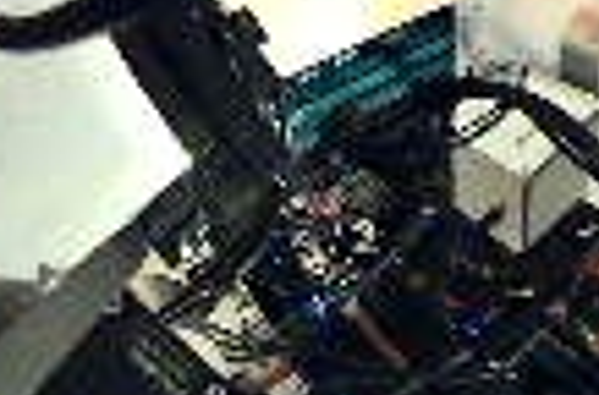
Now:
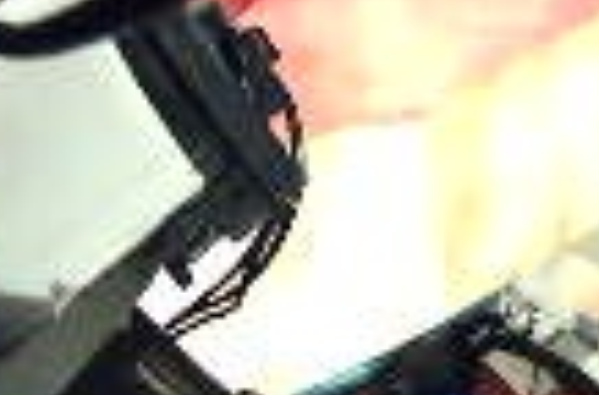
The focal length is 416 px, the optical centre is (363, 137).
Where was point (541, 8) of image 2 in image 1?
out of view
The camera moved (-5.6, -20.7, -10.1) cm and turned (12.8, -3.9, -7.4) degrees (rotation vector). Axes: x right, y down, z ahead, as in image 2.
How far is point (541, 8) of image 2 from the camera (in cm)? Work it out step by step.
Match in image 1: out of view, so can't triangulate
Estimated depth ≈ 34.1 cm
